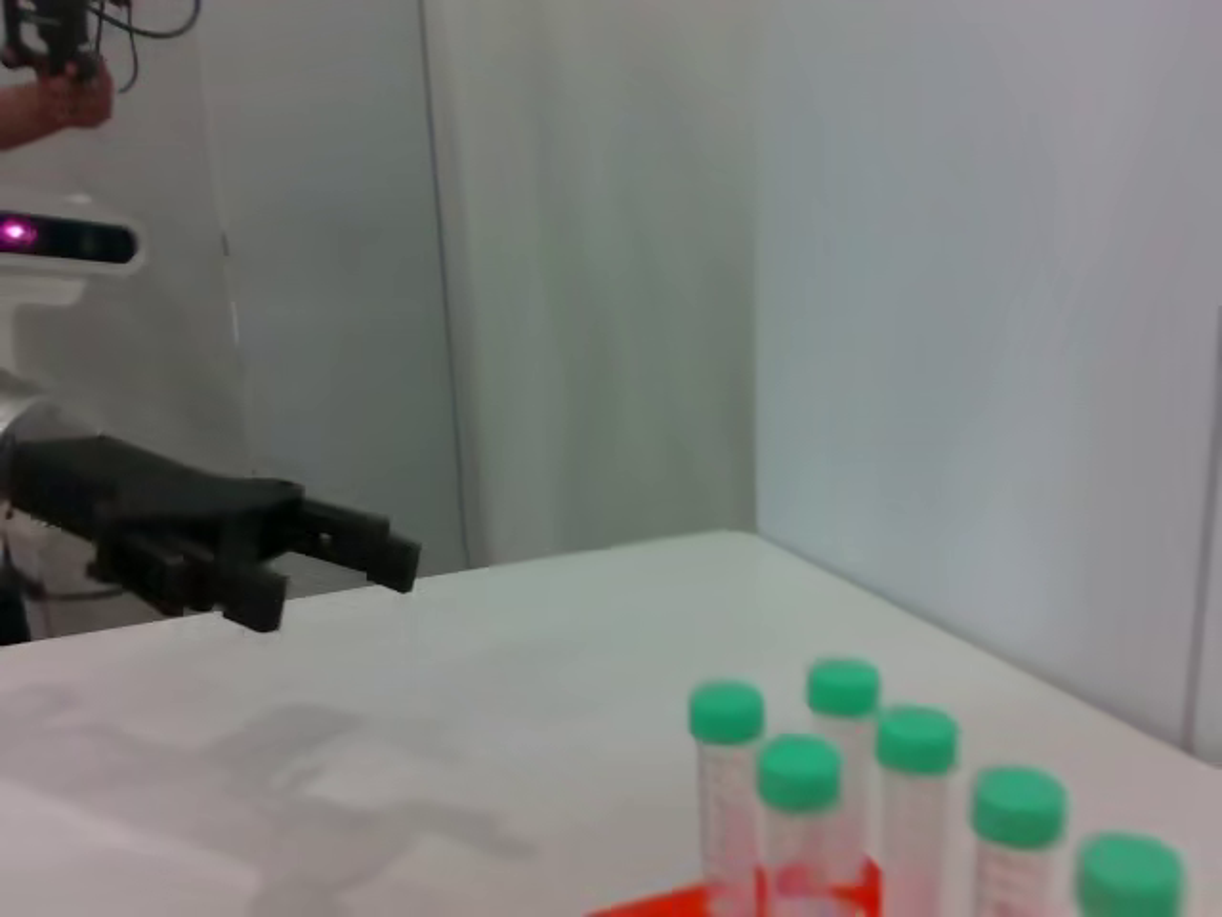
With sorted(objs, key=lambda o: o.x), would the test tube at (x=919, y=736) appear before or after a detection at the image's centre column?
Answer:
after
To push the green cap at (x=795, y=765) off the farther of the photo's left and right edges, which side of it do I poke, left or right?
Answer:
right
